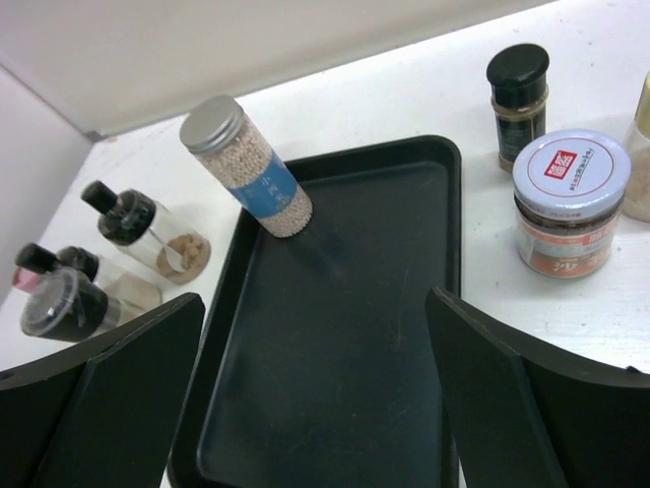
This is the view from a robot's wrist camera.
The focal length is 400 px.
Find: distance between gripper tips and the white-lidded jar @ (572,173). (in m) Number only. 0.183
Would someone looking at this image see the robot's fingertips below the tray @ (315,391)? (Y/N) N
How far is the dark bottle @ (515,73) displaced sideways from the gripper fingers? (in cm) right 13.9
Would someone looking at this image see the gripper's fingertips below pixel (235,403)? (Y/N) N
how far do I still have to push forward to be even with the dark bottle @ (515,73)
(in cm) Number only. 19.1
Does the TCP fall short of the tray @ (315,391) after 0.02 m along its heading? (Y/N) Y
